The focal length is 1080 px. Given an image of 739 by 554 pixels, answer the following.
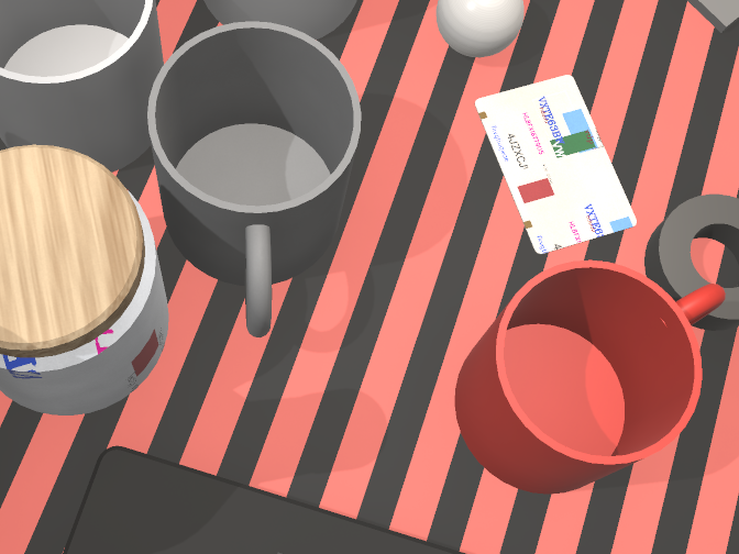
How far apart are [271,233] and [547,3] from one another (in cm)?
22.2

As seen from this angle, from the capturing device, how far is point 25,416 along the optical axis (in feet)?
1.535

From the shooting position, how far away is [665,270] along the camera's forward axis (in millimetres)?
504

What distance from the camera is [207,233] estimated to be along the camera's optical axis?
0.446 metres

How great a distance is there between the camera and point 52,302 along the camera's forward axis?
37.8cm

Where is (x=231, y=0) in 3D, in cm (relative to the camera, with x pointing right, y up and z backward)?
(-6.6, 13.2, -51.4)

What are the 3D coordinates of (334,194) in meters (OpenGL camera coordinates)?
(-0.014, 0.034, -0.438)

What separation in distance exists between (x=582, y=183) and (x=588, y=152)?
17 millimetres

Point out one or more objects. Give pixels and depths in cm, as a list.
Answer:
- mug (44,47): 52.1 cm
- card (554,164): 53.5 cm
- jar (46,278): 38.1 cm

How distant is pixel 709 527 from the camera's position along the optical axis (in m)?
0.487

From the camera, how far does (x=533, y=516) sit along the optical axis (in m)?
0.479

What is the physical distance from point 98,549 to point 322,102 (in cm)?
21.1

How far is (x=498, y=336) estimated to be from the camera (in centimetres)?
41.6

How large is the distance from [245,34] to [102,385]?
15.4 cm

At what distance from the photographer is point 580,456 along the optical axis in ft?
1.327
